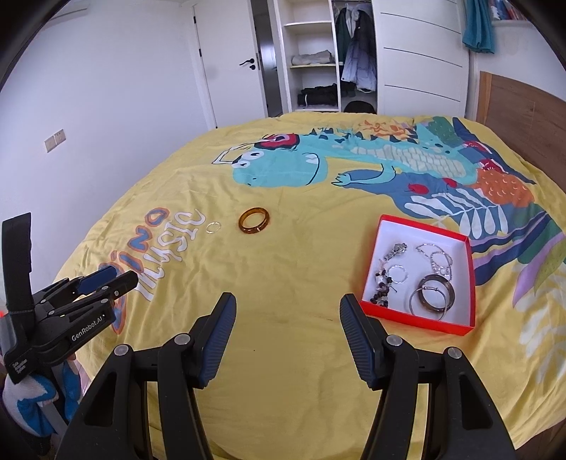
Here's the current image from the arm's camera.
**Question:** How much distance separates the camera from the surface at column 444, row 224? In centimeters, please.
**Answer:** Maybe 41.4 centimetres.

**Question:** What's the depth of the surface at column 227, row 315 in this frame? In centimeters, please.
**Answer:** 9.7 centimetres or so.

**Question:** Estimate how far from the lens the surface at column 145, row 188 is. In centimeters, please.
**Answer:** That's 76.6 centimetres.

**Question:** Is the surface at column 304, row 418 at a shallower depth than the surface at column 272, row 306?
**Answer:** Yep.

